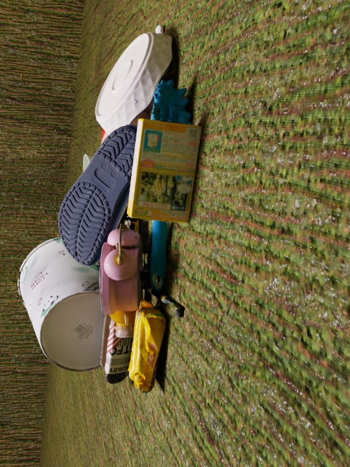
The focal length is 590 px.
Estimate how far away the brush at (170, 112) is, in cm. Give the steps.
Edges: (166, 81), (162, 290)
Physical size across the view ≈ 32.2 cm
Size in pixels = √((166 - 162)² + (290 - 81)²) = 209 px
Depth = focal length · physical size / size in pixels = 590 · 32.2 / 209 = 90.9 cm
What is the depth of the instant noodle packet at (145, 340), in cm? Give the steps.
Edges: (153, 305), (137, 388)
Physical size across the view ≈ 13.5 cm
Size in pixels = √((153 - 137)² + (388 - 305)²) = 85 px
Depth = focal length · physical size / size in pixels = 590 · 13.5 / 85 = 93.7 cm
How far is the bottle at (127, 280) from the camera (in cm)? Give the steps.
Edges: (121, 230), (121, 337)
Physical size across the view ≈ 19.2 cm
Size in pixels = 337 - 230 = 107 px
Depth = focal length · physical size / size in pixels = 590 · 19.2 / 107 = 105.9 cm
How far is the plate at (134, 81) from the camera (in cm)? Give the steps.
Edges: (160, 25), (104, 136)
Physical size across the view ≈ 22.2 cm
Size in pixels = √((160 - 104)² + (136 - 25)²) = 124 px
Depth = focal length · physical size / size in pixels = 590 · 22.2 / 124 = 105.6 cm
